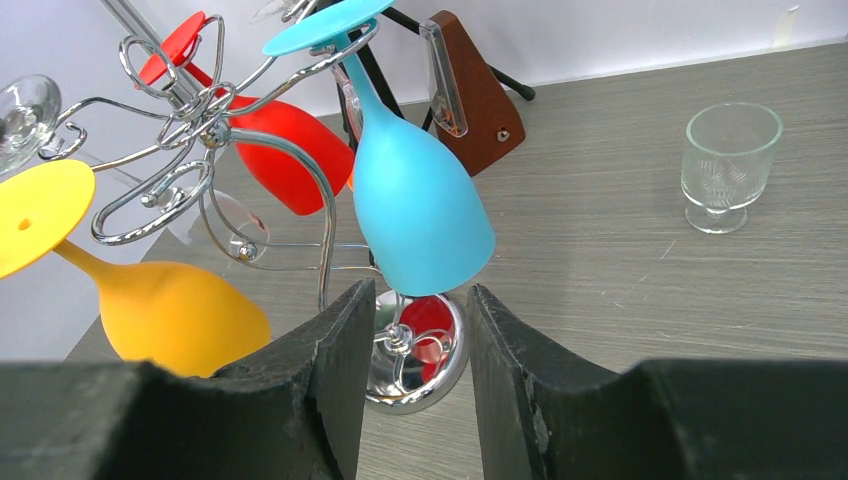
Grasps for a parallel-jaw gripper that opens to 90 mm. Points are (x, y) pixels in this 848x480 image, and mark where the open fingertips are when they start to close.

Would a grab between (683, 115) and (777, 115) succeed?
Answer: No

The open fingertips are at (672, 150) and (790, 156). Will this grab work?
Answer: Yes

